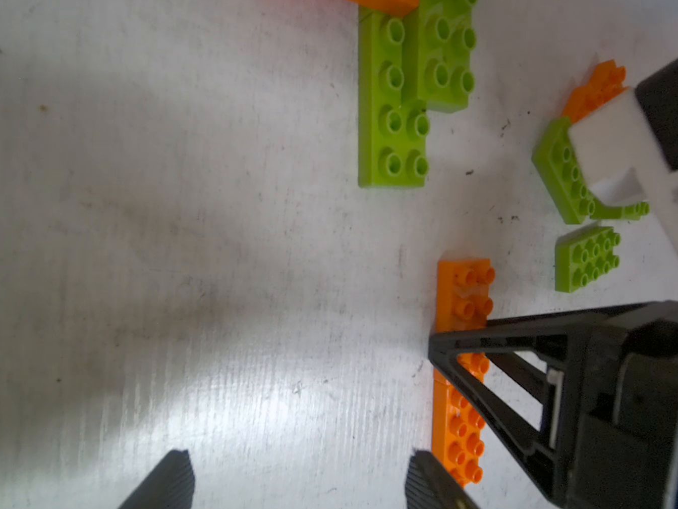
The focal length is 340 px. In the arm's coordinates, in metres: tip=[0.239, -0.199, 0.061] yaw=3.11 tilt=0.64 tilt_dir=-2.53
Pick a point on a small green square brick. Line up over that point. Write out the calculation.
Small green square brick: at (586, 257)
Spot straight below the gripper: (238, 399)
Gap right in the picture ≈ 0.243 m
Gap up in the picture ≈ 0.048 m
Picture right, in the arm's axes = (cos(yaw), sin(yaw)) = (cos(3.11), sin(3.11)) = (-1.000, 0.032)
Picture up, in the arm's axes = (-sin(yaw), cos(yaw)) = (-0.032, -1.000)
Move = gap right * picture right + gap up * picture up = 0.243 * (-1.000, 0.032) + 0.048 * (-0.032, -1.000) = (-0.245, -0.040) m
Goal = tip + move = (0.239, -0.199) + (-0.245, -0.040) = (-0.006, -0.239) m
Length of the move = sqrt((-0.245)^2 + (-0.040)^2) = 0.248 m
Lined up to begin with (within 0.02 m)? 0.248 >= 0.02, so no
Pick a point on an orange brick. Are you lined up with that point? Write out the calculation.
Orange brick: at (603, 87)
Spot straight below the gripper: (238, 399)
Gap right in the picture ≈ 0.247 m
Gap up in the picture ≈ 0.153 m
Picture right, in the arm's axes = (cos(yaw), sin(yaw)) = (cos(3.11), sin(3.11)) = (-1.000, 0.032)
Picture up, in the arm's axes = (-sin(yaw), cos(yaw)) = (-0.032, -1.000)
Move = gap right * picture right + gap up * picture up = 0.247 * (-1.000, 0.032) + 0.153 * (-0.032, -1.000) = (-0.252, -0.145) m
Goal = tip + move = (0.239, -0.199) + (-0.252, -0.145) = (-0.013, -0.344) m
Length of the move = sqrt((-0.252)^2 + (-0.145)^2) = 0.291 m
Lined up (within 0.02 m)? 0.291 >= 0.02, so no
